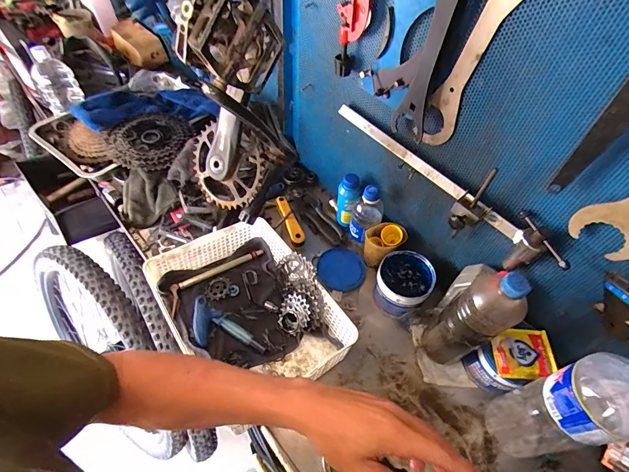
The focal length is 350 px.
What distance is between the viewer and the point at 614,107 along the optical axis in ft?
1.11

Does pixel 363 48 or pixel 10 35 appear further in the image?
pixel 10 35

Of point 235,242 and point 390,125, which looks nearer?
point 390,125

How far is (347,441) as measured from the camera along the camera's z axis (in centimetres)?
31.7

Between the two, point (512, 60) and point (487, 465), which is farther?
point (487, 465)

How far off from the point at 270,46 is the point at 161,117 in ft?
1.77

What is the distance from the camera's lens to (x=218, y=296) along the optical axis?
65.9 centimetres

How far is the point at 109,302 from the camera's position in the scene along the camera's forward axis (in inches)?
32.84

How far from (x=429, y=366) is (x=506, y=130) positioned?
40.9 centimetres

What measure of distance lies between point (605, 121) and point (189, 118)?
2.668ft

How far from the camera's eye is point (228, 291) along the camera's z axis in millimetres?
670

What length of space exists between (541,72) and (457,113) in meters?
0.11

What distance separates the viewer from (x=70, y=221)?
98.4 centimetres

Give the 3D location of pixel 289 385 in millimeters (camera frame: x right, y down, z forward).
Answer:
(-26, 157, 363)

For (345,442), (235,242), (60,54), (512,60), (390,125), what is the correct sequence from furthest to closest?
(60,54)
(235,242)
(390,125)
(512,60)
(345,442)

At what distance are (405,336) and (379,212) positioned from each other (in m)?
0.25

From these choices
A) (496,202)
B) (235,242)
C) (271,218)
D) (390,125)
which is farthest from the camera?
(271,218)

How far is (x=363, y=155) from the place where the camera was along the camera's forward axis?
0.69 meters

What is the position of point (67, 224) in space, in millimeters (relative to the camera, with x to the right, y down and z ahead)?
(-706, -32, 990)

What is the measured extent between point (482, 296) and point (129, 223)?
0.72 m

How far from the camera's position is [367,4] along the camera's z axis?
0.49m

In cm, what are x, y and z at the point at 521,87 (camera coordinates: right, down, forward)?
(25.4, -18.2, 42.6)

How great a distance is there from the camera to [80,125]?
2.649 ft
